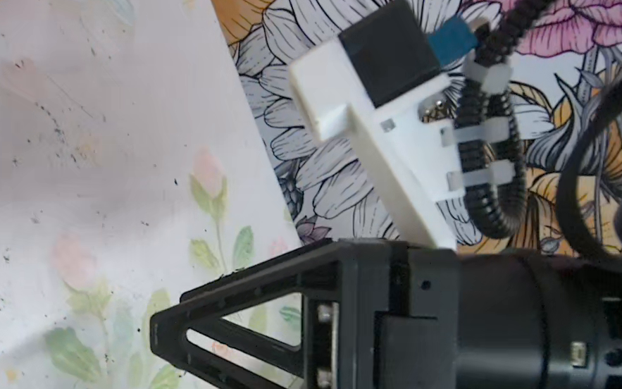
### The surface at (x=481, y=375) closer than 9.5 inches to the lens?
Yes

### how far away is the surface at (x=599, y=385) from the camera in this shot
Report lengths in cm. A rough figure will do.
Around 18 centimeters.

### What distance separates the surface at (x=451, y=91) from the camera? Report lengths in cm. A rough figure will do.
About 22 centimeters from the camera.

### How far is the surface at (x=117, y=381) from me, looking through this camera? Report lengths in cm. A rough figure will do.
31 centimeters, roughly.

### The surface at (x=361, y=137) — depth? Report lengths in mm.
It's roughly 202 millimeters from the lens.

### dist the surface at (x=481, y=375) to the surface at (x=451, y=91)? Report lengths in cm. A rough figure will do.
Around 10 centimeters, point to point.

